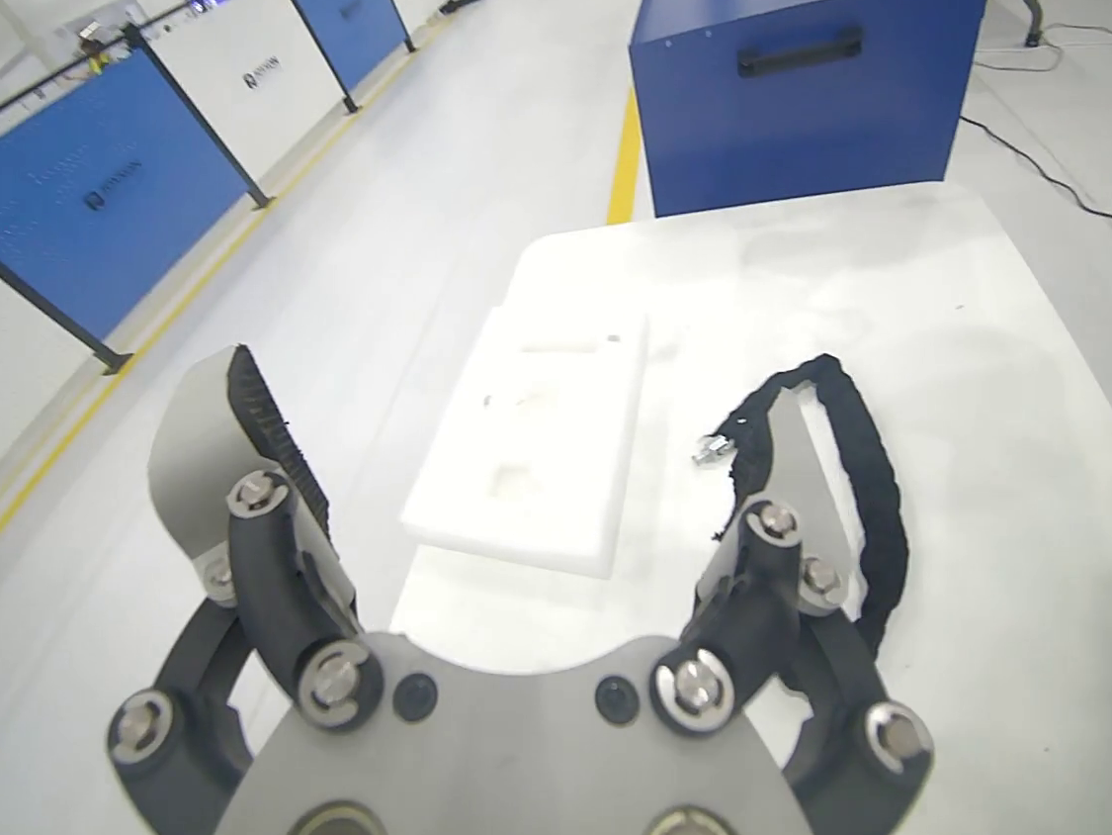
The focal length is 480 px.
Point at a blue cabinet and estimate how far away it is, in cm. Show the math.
Position in the image: (804, 63)
Endpoints: (633, 76), (976, 30)
Apparent span = √((976 − 633)² + (76 − 30)²) = 346 px
Physical span ≈ 40.3 cm
Depth = focal length × physical span / apparent span = 480 × 40.3 / 346 = 55.9 cm
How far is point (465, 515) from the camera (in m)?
0.44
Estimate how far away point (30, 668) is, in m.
1.24
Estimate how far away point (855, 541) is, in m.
0.35
